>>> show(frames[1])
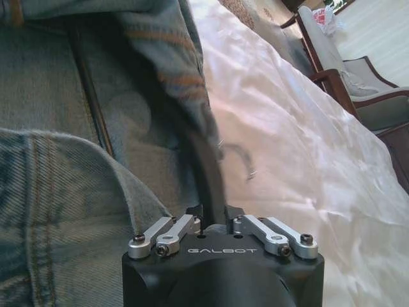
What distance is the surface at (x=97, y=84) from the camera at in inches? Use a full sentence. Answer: Looking through the camera, the surface at (x=97, y=84) is about 9.9 inches away.
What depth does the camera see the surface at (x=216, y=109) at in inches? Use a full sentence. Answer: From where the picture was taken, the surface at (x=216, y=109) is about 15.2 inches away.
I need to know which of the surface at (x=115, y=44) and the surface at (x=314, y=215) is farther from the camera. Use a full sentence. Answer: Of the surface at (x=115, y=44) and the surface at (x=314, y=215), the camera is farther from the surface at (x=314, y=215).
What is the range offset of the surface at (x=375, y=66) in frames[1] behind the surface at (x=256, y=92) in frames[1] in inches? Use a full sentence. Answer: Relative to the camera, the surface at (x=375, y=66) in frames[1] is deeper than the surface at (x=256, y=92) in frames[1] by 104.0 inches.
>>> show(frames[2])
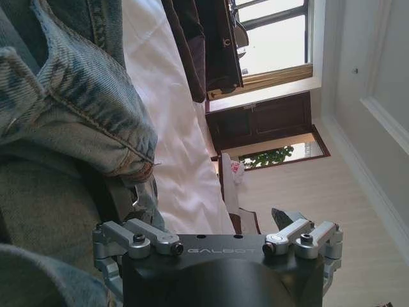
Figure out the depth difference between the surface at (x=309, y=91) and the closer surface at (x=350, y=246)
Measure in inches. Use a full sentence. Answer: The depth of the surface at (x=309, y=91) exceeds that of the surface at (x=350, y=246) by 54.4 inches.
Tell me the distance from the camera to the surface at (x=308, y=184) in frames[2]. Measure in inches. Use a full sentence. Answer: From where the picture was taken, the surface at (x=308, y=184) in frames[2] is about 161.2 inches away.
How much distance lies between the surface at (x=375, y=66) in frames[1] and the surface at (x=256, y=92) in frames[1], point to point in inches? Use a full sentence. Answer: In the real scene, the surface at (x=375, y=66) in frames[1] and the surface at (x=256, y=92) in frames[1] are separated by 138.2 inches, point to point.
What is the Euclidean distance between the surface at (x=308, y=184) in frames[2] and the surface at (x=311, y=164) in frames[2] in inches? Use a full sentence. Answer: The real-world distance between the surface at (x=308, y=184) in frames[2] and the surface at (x=311, y=164) in frames[2] is approximately 18.2 inches.
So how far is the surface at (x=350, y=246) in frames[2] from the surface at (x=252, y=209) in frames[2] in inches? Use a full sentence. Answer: The Euclidean distance from the surface at (x=350, y=246) in frames[2] to the surface at (x=252, y=209) in frames[2] measures 56.0 inches.
